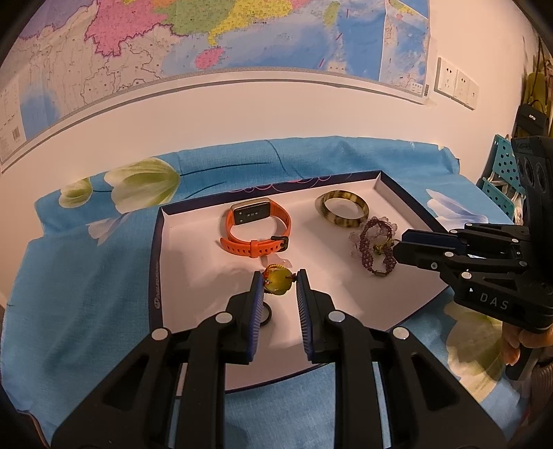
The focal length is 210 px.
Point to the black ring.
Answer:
(265, 314)

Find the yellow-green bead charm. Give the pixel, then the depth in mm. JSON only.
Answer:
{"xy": [277, 280], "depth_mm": 124}

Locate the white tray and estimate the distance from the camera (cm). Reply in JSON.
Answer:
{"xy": [194, 263], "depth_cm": 18.8}

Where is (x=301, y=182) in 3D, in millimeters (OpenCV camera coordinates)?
(28, -48, 251)

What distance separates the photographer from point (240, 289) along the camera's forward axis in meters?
0.172

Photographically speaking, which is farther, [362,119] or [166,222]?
[362,119]

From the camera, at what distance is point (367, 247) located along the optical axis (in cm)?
19.7

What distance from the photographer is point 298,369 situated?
12.4 cm

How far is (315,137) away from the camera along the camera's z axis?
1.062 feet

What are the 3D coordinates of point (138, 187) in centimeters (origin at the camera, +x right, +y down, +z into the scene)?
(-20.9, -5.2, 26.4)

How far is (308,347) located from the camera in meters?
0.071

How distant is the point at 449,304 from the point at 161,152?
16.25 inches

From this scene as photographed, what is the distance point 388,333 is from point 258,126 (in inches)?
11.83

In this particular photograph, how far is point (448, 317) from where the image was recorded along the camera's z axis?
0.144 metres

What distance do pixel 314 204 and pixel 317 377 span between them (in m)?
0.192

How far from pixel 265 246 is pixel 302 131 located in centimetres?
21.6

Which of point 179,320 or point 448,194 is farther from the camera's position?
point 448,194

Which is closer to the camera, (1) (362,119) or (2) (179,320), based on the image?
(2) (179,320)

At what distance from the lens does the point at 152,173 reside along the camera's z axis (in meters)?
0.264

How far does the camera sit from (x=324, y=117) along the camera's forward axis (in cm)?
31.0
